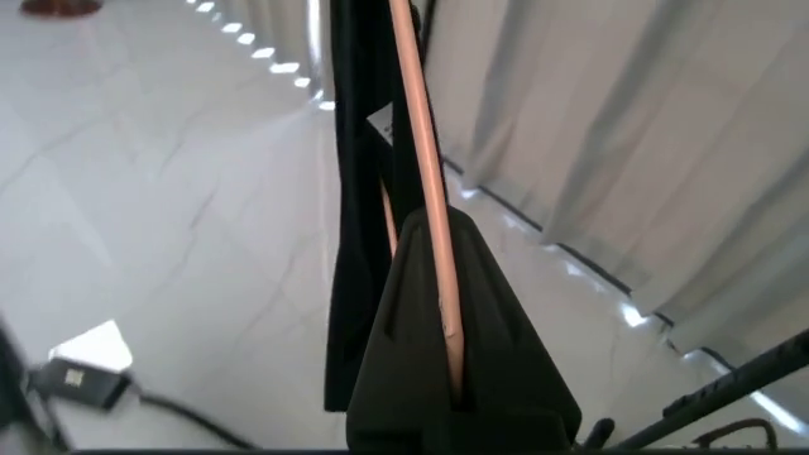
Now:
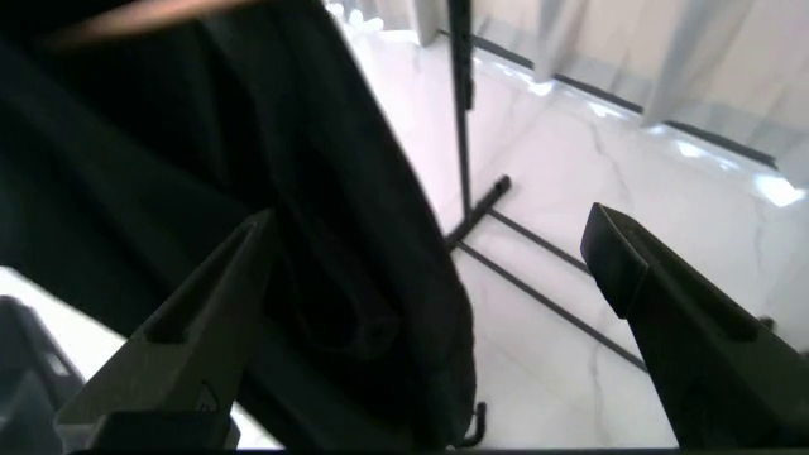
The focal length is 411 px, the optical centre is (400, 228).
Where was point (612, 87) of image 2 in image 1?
[521, 206]
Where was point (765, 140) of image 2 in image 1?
[625, 274]
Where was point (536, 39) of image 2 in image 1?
[469, 154]
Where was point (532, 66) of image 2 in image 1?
[462, 173]
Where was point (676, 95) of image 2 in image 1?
[567, 224]
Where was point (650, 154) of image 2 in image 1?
[542, 267]
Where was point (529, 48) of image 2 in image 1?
[461, 158]
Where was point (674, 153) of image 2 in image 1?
[562, 270]
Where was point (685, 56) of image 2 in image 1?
[576, 195]
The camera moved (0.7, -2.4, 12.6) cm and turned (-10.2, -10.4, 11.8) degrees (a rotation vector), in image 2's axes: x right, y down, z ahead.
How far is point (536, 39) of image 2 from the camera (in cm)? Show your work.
Same point in image 1: (469, 154)
Lens distortion: small
Corrected for the turn = (469, 154) rotated by (10.2, 10.4, -11.8) degrees = (528, 48)
Parallax in y = 48 - 39 = 9 px, too small to triangulate
Estimated depth ≈ 139.1 cm
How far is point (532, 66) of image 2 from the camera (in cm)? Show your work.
Same point in image 1: (462, 173)
Lens distortion: small
Corrected for the turn = (462, 173) rotated by (10.2, 10.4, -11.8) degrees = (524, 71)
Parallax in x = 524 - 532 = -8 px, too small to triangulate
Estimated depth ≈ 147.3 cm
